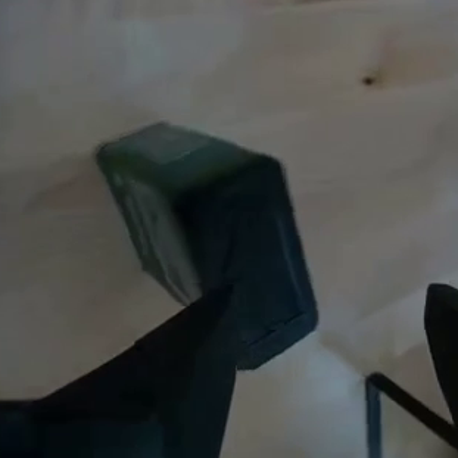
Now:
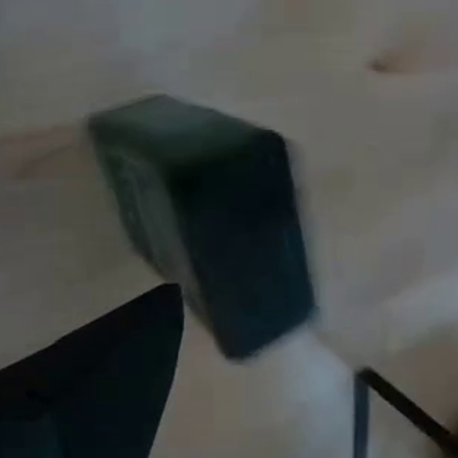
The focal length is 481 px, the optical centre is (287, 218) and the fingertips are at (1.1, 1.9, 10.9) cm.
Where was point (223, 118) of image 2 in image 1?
[219, 144]
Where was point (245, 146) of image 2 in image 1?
[241, 171]
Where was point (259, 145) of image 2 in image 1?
[255, 169]
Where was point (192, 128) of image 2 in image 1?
[190, 155]
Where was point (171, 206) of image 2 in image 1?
[177, 229]
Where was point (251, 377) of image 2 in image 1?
[265, 383]
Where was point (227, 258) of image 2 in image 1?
[232, 276]
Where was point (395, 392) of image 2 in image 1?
[407, 397]
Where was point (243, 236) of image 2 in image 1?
[245, 255]
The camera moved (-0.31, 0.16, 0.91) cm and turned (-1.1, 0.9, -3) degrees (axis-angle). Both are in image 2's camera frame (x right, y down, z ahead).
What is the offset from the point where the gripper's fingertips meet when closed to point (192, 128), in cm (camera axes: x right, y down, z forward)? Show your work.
In image 1: (190, 155)
Lens distortion: small
Without the rotation = (190, 155) rotated by (1.1, -0.9, 3) degrees = (186, 140)
Shift in y = 140 − 128 = 12 px
Pixels from centre = 140 − 218 = -78 px
Depth = (focal length × move down − pixels from centre × move ahead) / shift = (481 × 0.16 − (-78) × 0.91) / 12 = (76.96 − (-70.98)) / 12 = 147.94 / 12 = 12.3 cm
Right of the camera = (x − centre x) × depth / focal length = (192 − 287) × 12.3 / 481 = -2.4 cm
Down from the camera = (y − centre y) × depth / focal length = (128 − 218) × 12.3 / 481 = -2.3 cm
Offset = (right, down, depth) − fingertips = (-2.4, -2.3, 12.3) − (1.1, 1.9, 10.9) = (-3.5, -4.2, 1.4) cm
Between the fingers? no
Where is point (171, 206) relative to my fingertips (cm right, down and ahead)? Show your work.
In image 1: (177, 229)
Lens distortion: small
Without the rotation = (177, 229) rotated by (1.1, -0.9, 3) degrees = (169, 214)
Shift in y = 214 − 206 = 8 px, too small to triangulate
Depth by eye ≈ 11.3 cm
Right of the camera = (x − centre x) × depth / focal length = (171 − 287) × 11.3 / 481 = -2.7 cm
Down from the camera = (y − centre y) × depth / focal length = (206 − 218) × 11.3 / 481 = -0.3 cm
Offset = (right, down, depth) − fingertips = (-2.7, -0.3, 11.3) − (1.1, 1.9, 10.9) = (-3.8, -2.2, 0.4) cm
Between the fingers? no
